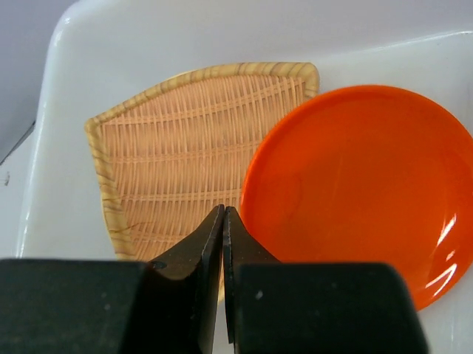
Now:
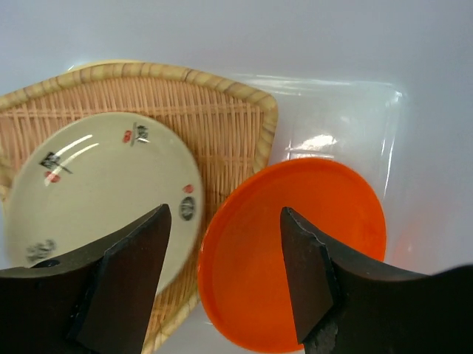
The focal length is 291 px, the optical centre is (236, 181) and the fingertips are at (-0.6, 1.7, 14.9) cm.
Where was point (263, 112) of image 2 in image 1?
[304, 81]
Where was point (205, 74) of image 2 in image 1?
[253, 64]
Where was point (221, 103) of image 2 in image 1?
[269, 86]
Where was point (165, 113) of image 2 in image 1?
[224, 107]
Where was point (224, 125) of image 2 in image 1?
[273, 105]
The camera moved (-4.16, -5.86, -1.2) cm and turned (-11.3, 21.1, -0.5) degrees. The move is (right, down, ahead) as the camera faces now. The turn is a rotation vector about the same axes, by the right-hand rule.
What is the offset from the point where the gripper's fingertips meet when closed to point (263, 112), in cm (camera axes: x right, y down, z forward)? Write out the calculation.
In image 1: (304, 81)
Lens distortion: small
Without the rotation = (304, 81) rotated by (11.3, -21.1, 0.5) degrees = (197, 14)
Parallax in y = 14 − 112 = -98 px
Pixels from centre = 14 − 181 = -167 px
Depth = (focal length × move down − pixels from centre × move ahead) / parallax = (291 × (-5.86) − (-167) × (-1.2)) / (-98) = (-1705.26 − 200.4) / (-98) = -1905.66 / (-98) = 19.4 cm
Right of the camera = (x − centre x) × depth / focal length = (263 − 236) × 19.4 / 291 = 1.8 cm
Down from the camera = (y − centre y) × depth / focal length = (112 − 181) × 19.4 / 291 = -4.6 cm
From the fingertips = (right, down, depth) − fingertips = (1.8, -4.6, 19.4) − (-0.6, 1.7, 14.9) = (2.4, -6.3, 4.5) cm
Between the fingers? no
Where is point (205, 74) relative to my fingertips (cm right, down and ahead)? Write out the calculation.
In image 1: (253, 64)
Lens distortion: small
Without the rotation = (253, 64) rotated by (11.3, -21.1, 0.5) degrees = (140, -19)
Parallax in y = -19 − 74 = -93 px
Pixels from centre = -19 − 181 = -200 px
Depth = (focal length × move down − pixels from centre × move ahead) / parallax = (291 × (-5.86) − (-200) × (-1.2)) / (-93) = (-1705.26 − 240) / (-93) = -1945.26 / (-93) = 20.9 cm
Right of the camera = (x − centre x) × depth / focal length = (205 − 236) × 20.9 / 291 = -2.2 cm
Down from the camera = (y − centre y) × depth / focal length = (74 − 181) × 20.9 / 291 = -7.7 cm
From the fingertips = (right, down, depth) − fingertips = (-2.2, -7.7, 20.9) − (-0.6, 1.7, 14.9) = (-1.6, -9.4, 6.0) cm
Between the fingers? no
